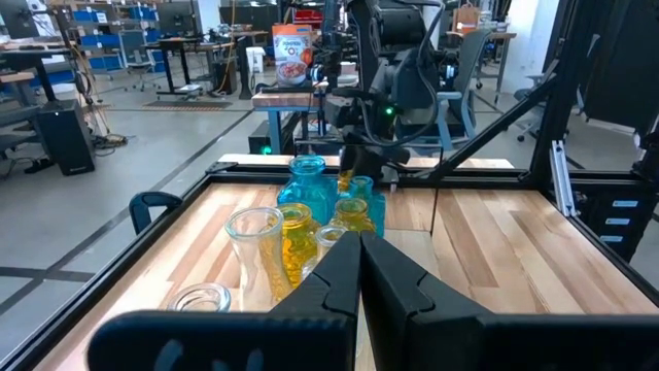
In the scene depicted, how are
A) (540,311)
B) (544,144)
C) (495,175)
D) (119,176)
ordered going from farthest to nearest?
(119,176), (495,175), (544,144), (540,311)

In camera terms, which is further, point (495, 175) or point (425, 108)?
point (495, 175)

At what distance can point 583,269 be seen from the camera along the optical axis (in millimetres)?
483

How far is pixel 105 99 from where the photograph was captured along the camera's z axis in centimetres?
539.1

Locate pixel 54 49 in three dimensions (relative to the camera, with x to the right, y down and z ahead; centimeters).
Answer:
(-298.1, -148.9, 354.3)

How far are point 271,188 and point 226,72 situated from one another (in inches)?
212.12

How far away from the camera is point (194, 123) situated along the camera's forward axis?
14.446 feet

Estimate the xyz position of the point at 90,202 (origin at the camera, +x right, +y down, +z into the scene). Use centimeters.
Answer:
(-187.8, 10.7, 256.7)

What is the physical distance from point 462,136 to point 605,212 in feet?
4.846

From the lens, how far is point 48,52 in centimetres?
347.7

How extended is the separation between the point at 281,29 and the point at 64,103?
261.1 cm

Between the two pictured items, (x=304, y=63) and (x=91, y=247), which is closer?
(x=304, y=63)

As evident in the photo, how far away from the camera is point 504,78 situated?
4.973 meters

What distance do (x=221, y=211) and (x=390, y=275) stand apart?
62.6cm

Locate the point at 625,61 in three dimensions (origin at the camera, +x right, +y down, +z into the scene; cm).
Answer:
(302.1, -130.9, 339.6)

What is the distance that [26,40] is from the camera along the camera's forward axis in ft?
11.289

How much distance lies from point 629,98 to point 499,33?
6.172 ft

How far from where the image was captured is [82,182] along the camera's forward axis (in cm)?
288.0

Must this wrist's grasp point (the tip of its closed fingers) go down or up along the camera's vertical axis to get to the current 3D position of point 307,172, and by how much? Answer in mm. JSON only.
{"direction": "up", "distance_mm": 39}

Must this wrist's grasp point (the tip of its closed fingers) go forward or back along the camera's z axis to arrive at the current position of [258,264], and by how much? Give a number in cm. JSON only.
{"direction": "forward", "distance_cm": 17.5}

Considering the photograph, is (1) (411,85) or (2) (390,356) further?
(1) (411,85)

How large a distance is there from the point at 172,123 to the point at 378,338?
4975 mm

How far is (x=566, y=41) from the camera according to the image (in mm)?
587

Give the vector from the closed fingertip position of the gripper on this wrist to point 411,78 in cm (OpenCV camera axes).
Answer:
(9.2, -16.0, 31.9)

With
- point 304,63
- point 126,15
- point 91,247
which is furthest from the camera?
point 126,15

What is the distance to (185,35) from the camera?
5153 mm

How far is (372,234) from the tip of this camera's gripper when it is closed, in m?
0.010
